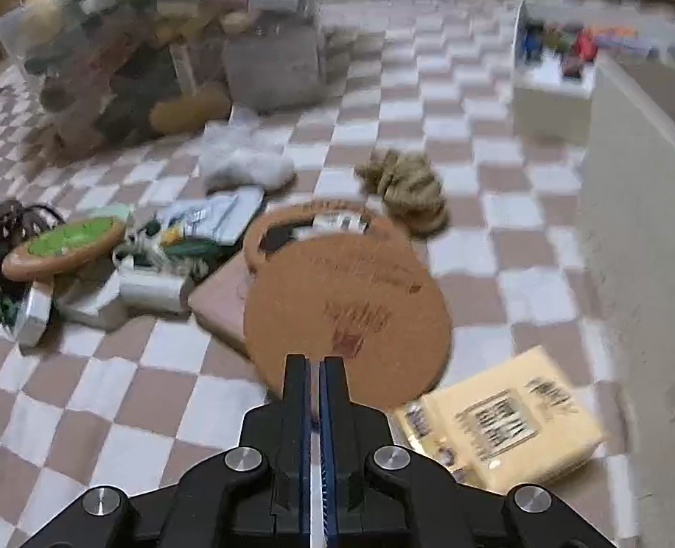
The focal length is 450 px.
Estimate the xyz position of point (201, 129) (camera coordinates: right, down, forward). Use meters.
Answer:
(-0.142, -0.152, 0.446)

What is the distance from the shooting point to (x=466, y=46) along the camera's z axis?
493 millimetres

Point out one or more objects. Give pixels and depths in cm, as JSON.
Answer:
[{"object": "yellow packet", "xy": [510, 417], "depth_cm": 15.7}, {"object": "round cork mat", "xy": [348, 306], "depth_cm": 20.7}, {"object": "white container", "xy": [672, 277], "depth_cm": 13.3}]

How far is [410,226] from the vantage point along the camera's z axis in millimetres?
276

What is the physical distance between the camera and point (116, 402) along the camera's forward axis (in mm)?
215

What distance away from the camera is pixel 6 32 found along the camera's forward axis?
1.065 feet

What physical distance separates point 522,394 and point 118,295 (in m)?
0.226

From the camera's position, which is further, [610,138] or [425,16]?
[425,16]

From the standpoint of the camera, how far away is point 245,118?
0.338 meters

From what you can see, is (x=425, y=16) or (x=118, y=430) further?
(x=425, y=16)

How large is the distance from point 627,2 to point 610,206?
2.380 feet

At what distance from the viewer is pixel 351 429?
0.299 feet

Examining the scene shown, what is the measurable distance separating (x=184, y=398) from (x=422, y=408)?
120mm

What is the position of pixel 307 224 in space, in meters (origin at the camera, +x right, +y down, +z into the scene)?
(-0.018, -0.030, 0.272)

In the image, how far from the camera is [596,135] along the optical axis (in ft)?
0.669

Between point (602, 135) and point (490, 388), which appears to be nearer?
point (490, 388)

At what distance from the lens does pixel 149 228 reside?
0.287 m
